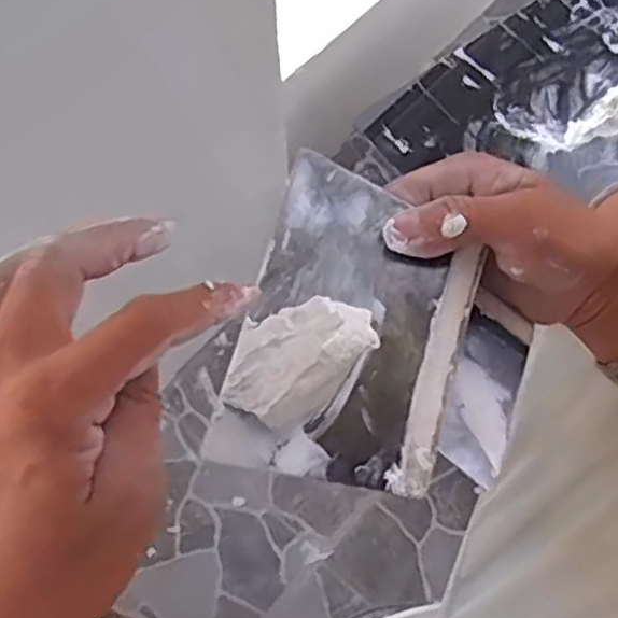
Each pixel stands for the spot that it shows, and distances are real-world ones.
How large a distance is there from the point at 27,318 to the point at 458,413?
0.644ft

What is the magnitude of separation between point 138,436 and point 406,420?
0.120 m

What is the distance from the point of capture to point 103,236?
272 mm

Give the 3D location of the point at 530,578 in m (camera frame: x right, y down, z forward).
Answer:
(0.133, 0.162, 0.437)

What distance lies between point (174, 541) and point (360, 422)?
0.608 metres

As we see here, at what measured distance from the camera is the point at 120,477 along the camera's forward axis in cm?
24.0

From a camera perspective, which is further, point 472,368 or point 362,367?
point 472,368

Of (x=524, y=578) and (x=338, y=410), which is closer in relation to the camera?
(x=338, y=410)

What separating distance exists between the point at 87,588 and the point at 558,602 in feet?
0.991

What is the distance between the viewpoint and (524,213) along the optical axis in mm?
322

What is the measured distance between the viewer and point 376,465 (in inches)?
12.32

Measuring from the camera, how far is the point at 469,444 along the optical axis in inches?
13.65

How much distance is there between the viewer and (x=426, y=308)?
1.103 ft

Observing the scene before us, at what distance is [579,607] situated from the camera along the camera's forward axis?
1.384 ft

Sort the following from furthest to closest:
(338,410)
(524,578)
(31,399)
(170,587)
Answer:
(170,587) → (524,578) → (338,410) → (31,399)

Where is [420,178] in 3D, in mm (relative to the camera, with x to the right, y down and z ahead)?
(53, -62, 350)

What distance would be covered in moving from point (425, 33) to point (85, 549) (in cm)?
104.4

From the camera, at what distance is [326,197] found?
0.342 meters

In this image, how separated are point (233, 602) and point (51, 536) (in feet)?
2.200

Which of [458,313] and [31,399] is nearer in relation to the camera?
[31,399]

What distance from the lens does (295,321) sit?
1.017 feet

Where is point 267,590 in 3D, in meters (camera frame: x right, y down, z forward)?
(-0.046, 0.315, 0.830)

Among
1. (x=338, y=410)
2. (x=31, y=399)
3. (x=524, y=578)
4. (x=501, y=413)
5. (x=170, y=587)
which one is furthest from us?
(x=170, y=587)
